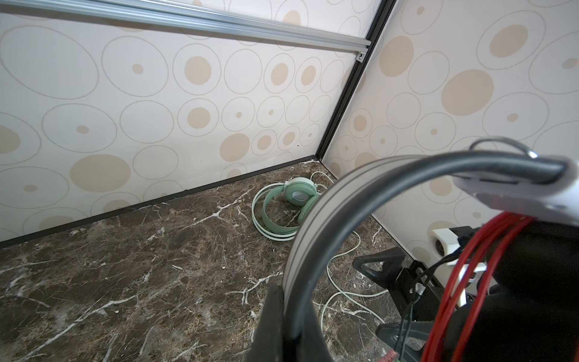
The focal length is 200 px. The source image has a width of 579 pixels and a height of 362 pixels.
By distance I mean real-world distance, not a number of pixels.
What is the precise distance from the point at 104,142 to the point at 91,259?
0.773ft

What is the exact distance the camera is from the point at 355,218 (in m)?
0.063

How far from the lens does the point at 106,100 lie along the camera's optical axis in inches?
15.29

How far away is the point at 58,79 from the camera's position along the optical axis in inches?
13.11

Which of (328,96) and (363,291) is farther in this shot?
(328,96)

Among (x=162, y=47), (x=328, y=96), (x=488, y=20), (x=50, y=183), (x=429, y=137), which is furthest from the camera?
(x=328, y=96)

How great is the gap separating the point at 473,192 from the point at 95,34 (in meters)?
0.508

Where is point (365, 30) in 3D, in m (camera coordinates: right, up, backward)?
(0.247, 0.446, -0.640)

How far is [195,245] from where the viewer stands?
0.514 meters

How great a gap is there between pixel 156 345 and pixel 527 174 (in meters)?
0.529

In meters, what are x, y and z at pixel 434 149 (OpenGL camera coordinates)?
(0.446, 0.088, -0.612)

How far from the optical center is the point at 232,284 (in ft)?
1.561

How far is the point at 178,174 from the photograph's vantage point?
0.595 m

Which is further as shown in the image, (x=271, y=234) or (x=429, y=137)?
(x=429, y=137)

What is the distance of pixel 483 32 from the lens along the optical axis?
1.570 feet

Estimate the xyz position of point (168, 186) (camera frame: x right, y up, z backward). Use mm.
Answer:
(-352, -16, -600)

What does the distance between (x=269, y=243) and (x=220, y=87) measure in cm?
40.4

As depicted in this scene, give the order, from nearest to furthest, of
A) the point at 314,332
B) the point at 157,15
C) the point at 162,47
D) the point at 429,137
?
the point at 314,332, the point at 157,15, the point at 162,47, the point at 429,137

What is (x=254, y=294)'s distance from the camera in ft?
1.555

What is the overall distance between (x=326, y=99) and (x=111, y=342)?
0.821 meters

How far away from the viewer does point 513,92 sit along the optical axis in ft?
1.523

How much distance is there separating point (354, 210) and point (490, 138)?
0.670 metres
